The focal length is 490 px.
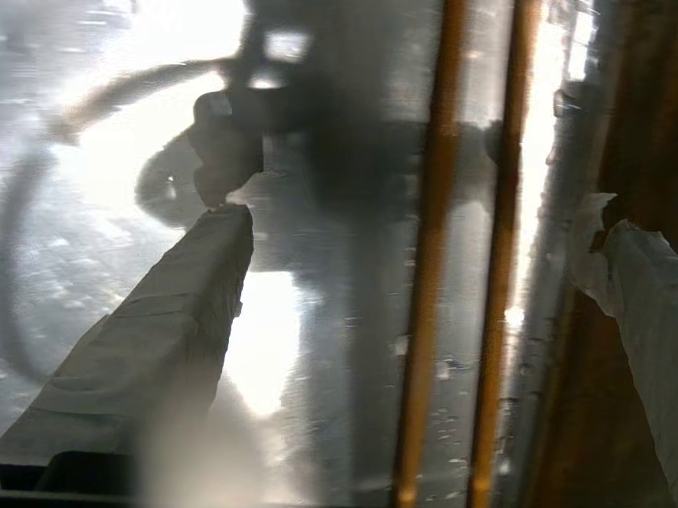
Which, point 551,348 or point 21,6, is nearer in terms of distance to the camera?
point 21,6

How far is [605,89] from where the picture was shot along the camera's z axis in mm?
143

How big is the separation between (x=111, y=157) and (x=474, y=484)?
18.2cm

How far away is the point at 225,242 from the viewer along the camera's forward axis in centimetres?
11.1

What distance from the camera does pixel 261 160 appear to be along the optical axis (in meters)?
0.147

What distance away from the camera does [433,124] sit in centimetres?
14.5

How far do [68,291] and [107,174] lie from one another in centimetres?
4.0

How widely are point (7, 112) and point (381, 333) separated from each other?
0.413 ft

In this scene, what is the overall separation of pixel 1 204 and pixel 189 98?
0.202 feet

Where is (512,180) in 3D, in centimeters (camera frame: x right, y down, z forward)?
(5.5, -2.3, 15.2)

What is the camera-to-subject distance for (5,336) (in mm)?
162

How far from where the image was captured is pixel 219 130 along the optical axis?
14.2cm

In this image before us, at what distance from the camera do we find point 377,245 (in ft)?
0.523

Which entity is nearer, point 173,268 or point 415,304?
point 173,268

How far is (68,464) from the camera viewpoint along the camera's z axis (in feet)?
0.210

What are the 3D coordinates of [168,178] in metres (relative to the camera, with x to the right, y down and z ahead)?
(-0.049, -0.022, 0.147)

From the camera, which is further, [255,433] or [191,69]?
[255,433]

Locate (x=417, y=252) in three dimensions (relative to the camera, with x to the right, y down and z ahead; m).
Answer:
(0.026, -0.001, 0.161)

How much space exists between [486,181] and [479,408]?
0.295 feet

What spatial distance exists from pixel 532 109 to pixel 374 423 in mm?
125

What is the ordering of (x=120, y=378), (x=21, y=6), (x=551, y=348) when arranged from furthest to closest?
(x=551, y=348) > (x=21, y=6) > (x=120, y=378)

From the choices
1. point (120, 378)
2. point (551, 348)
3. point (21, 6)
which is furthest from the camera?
point (551, 348)

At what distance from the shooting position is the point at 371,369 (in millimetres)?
178
